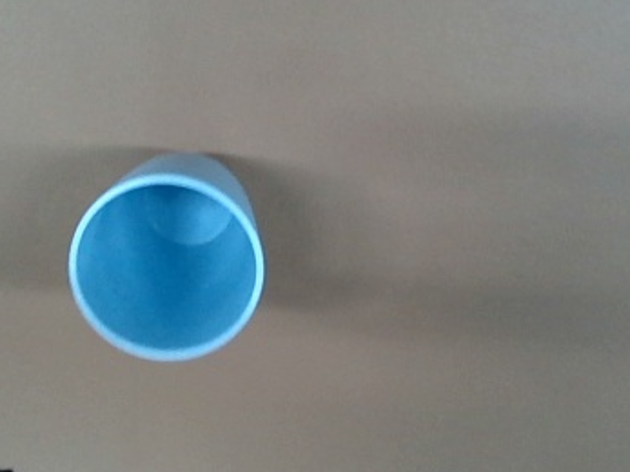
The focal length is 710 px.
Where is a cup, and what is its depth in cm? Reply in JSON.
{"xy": [167, 267], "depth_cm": 36.0}
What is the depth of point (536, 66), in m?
0.36
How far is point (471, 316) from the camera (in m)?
0.40
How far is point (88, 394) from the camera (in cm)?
41.3
